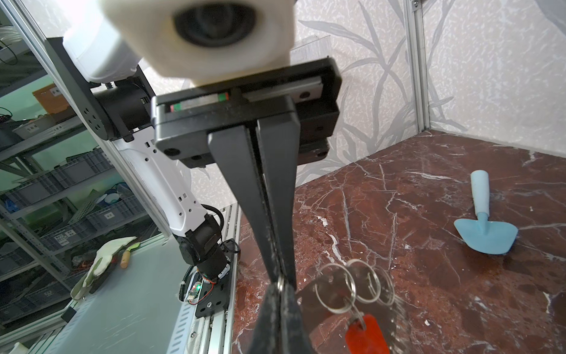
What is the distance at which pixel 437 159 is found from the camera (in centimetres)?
56.2

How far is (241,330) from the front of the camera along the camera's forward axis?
0.355 m

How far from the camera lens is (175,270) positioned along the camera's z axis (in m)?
0.564

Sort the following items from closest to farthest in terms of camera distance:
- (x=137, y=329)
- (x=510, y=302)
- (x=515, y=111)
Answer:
(x=510, y=302)
(x=137, y=329)
(x=515, y=111)

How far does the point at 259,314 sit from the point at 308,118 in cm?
9.5

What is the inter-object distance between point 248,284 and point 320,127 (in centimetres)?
40.0

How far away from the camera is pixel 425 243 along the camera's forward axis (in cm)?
37.0

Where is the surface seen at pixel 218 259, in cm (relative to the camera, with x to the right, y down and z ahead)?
(-14.5, 17.3, 45.5)

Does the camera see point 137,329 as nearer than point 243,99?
No

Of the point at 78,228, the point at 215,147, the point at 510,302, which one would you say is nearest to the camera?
the point at 215,147

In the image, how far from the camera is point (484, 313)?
0.263 meters

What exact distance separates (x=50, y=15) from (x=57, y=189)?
1.898 metres

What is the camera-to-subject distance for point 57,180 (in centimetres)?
171.1

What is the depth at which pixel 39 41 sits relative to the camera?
52.5cm

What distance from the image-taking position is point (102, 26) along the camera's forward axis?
196 millimetres

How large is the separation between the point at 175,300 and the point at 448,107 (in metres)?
0.932

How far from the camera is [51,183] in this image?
5.617 ft

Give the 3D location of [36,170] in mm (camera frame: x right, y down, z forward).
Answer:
(-2564, -70, 2038)

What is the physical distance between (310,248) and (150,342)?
1.197 feet

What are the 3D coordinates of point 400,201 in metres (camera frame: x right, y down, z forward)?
(0.270, 0.053, 0.479)

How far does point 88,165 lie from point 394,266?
7.545 feet

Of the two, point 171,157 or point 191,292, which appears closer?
point 171,157

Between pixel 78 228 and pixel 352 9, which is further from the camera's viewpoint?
pixel 78 228
